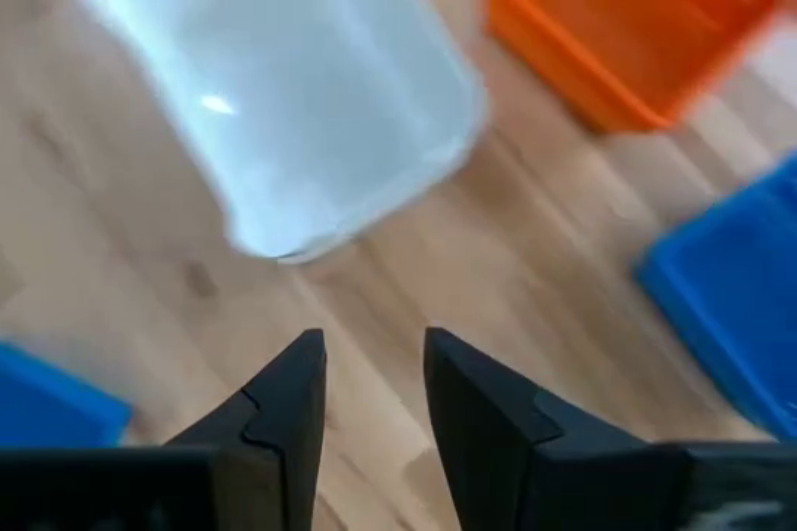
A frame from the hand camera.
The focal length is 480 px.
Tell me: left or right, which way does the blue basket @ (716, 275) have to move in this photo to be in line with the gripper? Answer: left
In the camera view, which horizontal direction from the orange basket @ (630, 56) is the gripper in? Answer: left
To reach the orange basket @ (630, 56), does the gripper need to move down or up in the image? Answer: up
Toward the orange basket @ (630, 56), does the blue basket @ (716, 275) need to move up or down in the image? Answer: up
